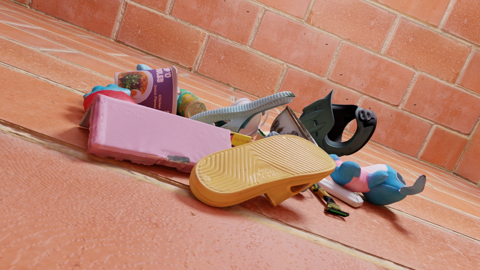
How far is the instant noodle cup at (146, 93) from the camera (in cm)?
73.7
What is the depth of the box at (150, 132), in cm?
56.3
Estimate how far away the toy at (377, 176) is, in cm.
79.3
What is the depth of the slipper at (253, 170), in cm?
54.6
